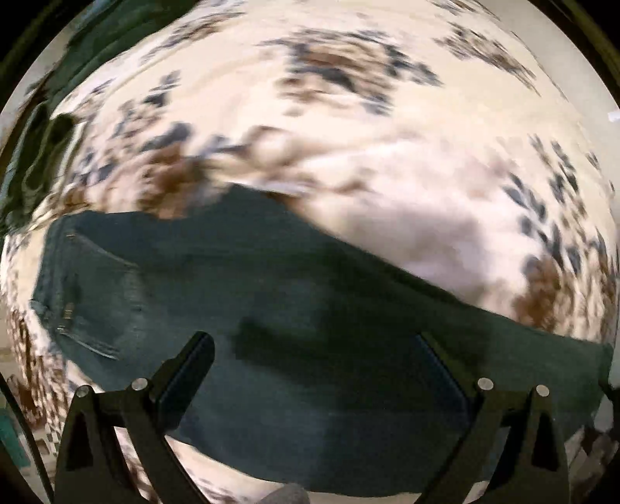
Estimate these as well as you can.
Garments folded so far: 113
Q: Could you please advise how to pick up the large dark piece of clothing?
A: Pinch a fold of the fabric firmly and lift it slowly so it doesn't snag the cover beneath.
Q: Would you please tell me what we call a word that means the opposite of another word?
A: An antonym
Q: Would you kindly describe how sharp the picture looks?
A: Somewhat soft and blurry.
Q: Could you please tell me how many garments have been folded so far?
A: 113 garments
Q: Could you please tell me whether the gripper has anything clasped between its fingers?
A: No, nothing is clasped.
Q: I'm trying to figure out if the surface at (216,126) or the surface at (457,199) is closer to the camera. Which?
A: the surface at (457,199)
